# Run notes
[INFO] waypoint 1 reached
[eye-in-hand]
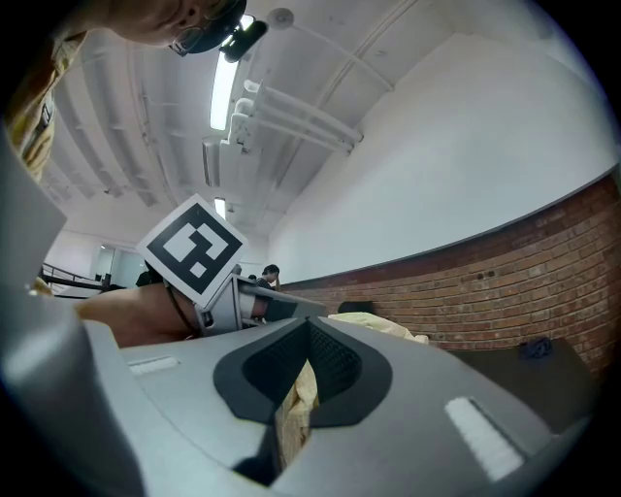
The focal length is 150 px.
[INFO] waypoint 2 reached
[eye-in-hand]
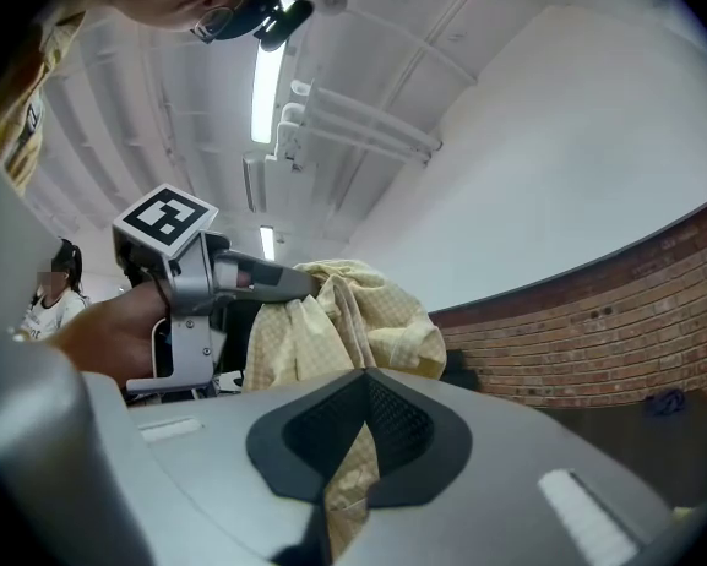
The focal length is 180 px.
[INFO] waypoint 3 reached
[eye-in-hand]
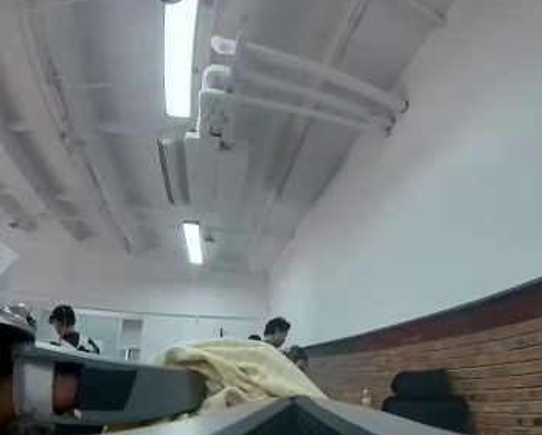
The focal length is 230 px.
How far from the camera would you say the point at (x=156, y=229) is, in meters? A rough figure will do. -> 4.0
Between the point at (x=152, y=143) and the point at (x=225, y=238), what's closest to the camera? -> point at (x=152, y=143)
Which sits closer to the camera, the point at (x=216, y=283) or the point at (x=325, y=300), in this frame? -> point at (x=325, y=300)
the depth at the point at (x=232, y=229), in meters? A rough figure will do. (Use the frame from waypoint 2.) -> 3.5
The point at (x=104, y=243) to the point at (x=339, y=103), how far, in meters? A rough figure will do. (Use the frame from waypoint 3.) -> 5.1
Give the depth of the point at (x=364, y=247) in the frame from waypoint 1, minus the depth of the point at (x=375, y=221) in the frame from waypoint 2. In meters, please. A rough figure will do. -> -1.2
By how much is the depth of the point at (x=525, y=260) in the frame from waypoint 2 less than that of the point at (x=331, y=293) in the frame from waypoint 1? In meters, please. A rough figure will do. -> 1.1
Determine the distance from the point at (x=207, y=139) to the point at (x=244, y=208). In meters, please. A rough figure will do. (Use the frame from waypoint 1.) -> 2.1
